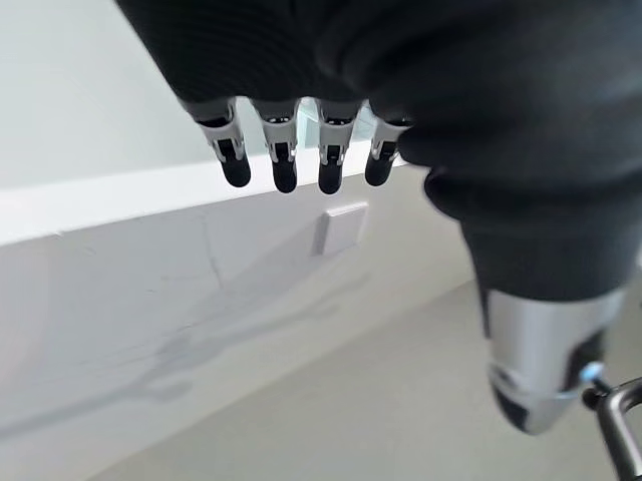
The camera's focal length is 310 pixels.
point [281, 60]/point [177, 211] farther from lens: point [177, 211]
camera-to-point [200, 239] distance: 369 mm
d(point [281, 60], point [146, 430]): 662 mm
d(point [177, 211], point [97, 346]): 207 mm
